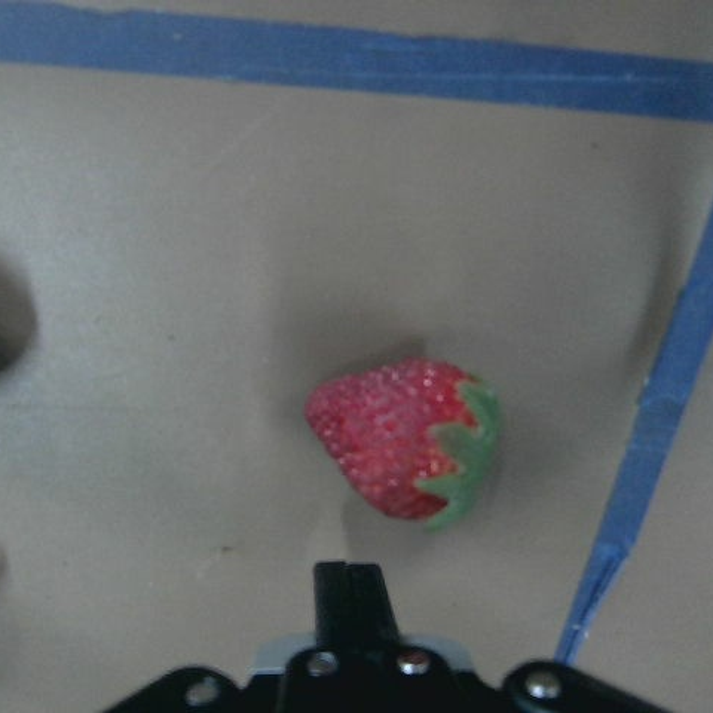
camera range to the strawberry at [406, 427] (centimetres): 12.9
the strawberry at [406, 427] lateral offset (centimetres; positive means right): 0.9
